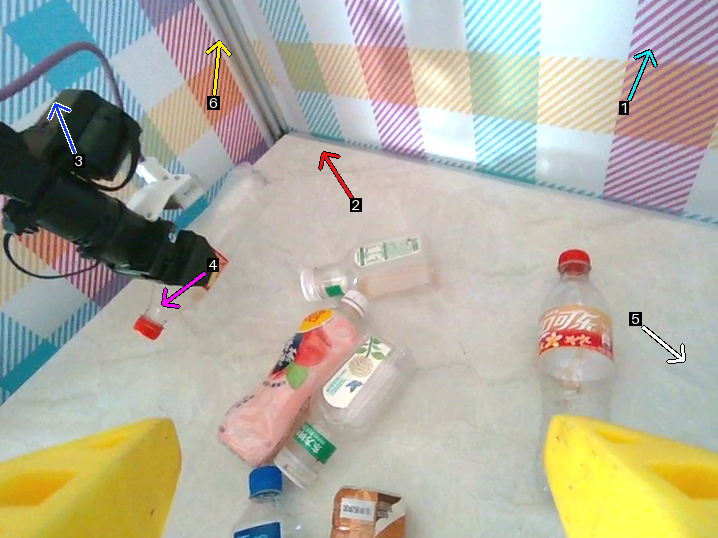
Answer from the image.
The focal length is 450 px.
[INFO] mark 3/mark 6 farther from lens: mark 6
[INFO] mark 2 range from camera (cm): 77.9
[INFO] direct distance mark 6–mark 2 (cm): 25.6
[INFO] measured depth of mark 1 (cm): 42.7
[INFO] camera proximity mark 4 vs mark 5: mark 5
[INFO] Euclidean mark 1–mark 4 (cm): 56.5
